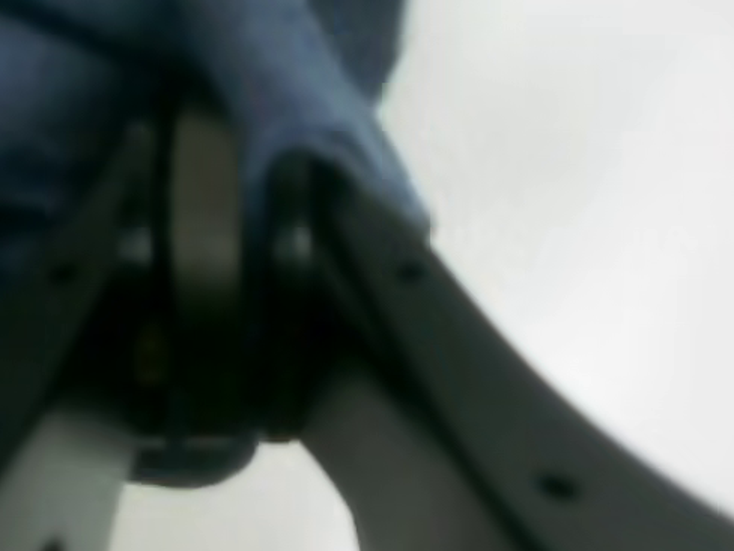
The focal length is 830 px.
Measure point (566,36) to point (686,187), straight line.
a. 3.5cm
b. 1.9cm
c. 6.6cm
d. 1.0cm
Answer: c
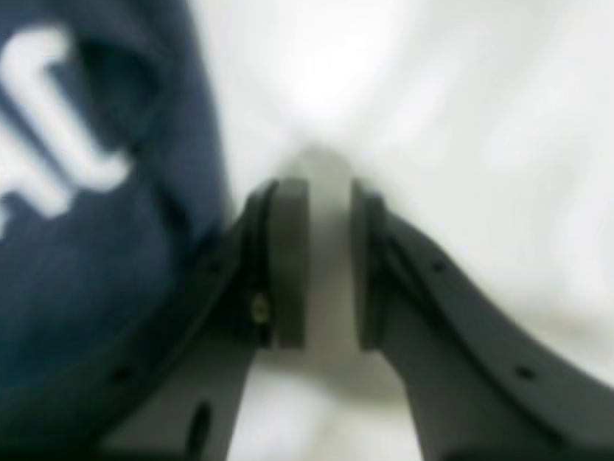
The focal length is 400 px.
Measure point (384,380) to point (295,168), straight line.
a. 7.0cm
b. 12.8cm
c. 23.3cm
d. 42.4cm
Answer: a
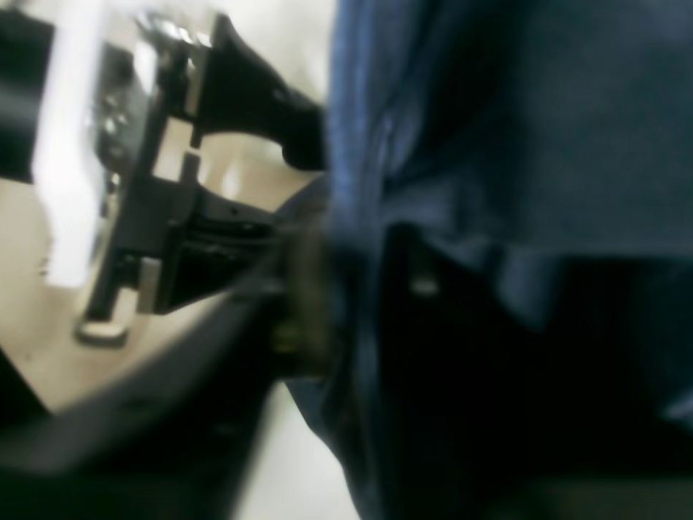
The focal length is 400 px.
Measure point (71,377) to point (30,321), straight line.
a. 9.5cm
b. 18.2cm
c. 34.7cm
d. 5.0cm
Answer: d
